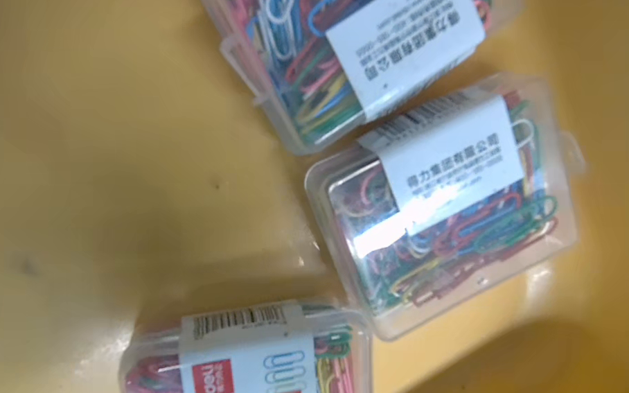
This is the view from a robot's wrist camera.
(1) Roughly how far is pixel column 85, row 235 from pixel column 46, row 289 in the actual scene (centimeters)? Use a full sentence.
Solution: In the real scene, pixel column 85, row 235 and pixel column 46, row 289 are separated by 1.9 cm, point to point.
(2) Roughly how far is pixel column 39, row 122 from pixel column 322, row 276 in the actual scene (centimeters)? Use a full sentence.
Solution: In the real scene, pixel column 39, row 122 and pixel column 322, row 276 are separated by 9.0 cm, point to point.
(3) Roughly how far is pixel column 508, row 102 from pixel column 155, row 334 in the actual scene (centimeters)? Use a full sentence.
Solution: In the real scene, pixel column 508, row 102 and pixel column 155, row 334 are separated by 11.6 cm, point to point.
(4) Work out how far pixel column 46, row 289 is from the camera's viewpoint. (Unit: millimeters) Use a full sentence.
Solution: From the viewpoint of this photo, pixel column 46, row 289 is 133 mm away.
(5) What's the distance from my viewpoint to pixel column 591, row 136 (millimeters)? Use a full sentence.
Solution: Pixel column 591, row 136 is at a depth of 134 mm.
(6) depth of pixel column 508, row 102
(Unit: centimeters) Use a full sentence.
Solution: Seen from the camera, pixel column 508, row 102 lies at a depth of 12.6 cm.
